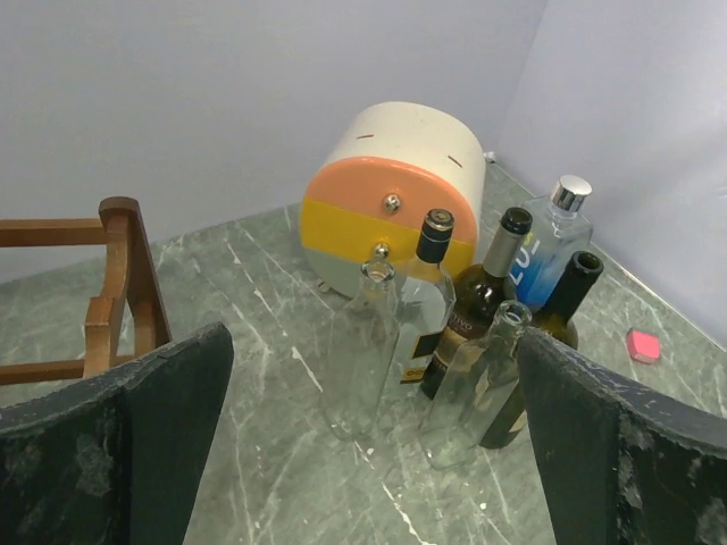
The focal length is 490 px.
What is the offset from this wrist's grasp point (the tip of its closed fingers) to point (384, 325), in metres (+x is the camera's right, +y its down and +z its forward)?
(0.017, 0.031, 0.306)

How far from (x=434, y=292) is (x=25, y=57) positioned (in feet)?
1.658

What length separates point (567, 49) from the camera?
88.6 cm

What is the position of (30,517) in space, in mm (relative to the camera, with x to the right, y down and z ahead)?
(-46, 34, 70)

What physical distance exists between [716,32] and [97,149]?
877 millimetres

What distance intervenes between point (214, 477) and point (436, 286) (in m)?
0.316

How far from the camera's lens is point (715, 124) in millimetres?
717

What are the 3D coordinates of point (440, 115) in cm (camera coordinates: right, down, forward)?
(10.5, -21.3, 66.0)

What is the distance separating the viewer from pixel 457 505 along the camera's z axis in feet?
1.783

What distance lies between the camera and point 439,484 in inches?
21.95

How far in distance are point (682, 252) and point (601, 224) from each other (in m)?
0.159

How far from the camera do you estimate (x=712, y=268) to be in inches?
30.79

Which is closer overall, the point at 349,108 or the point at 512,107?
the point at 349,108

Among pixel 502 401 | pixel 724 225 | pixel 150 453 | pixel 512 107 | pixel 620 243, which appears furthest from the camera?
pixel 512 107

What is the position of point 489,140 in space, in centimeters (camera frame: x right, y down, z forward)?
(28.0, -29.3, 107.4)

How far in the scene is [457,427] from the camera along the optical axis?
1.753ft

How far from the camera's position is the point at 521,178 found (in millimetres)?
1071

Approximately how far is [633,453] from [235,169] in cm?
76.5

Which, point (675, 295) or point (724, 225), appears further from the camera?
point (675, 295)

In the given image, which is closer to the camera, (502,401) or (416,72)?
(502,401)

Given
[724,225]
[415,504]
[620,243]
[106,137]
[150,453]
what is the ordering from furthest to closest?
[620,243], [724,225], [106,137], [415,504], [150,453]

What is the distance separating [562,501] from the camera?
0.106 metres

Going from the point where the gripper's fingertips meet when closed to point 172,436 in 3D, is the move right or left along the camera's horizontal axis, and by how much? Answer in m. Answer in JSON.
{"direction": "left", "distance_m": 0.046}

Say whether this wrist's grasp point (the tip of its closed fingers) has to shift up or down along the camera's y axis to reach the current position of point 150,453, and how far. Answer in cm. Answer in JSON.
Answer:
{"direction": "down", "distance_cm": 1.9}

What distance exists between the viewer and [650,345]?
723mm

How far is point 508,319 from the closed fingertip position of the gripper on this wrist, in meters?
0.305

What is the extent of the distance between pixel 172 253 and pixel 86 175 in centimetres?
15.7
